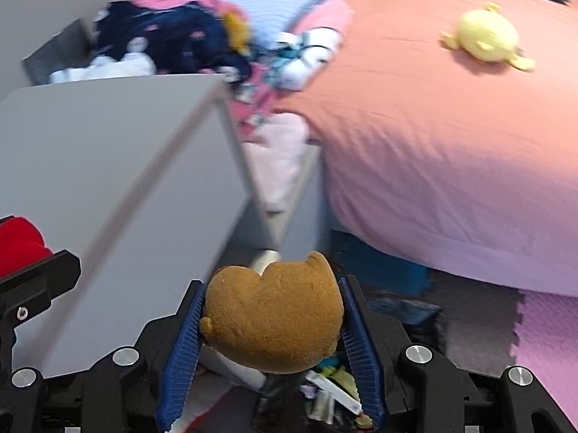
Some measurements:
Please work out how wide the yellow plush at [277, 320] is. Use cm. Around 4.1 centimetres, I'd say.
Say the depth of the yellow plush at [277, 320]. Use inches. 3.7 inches or so.
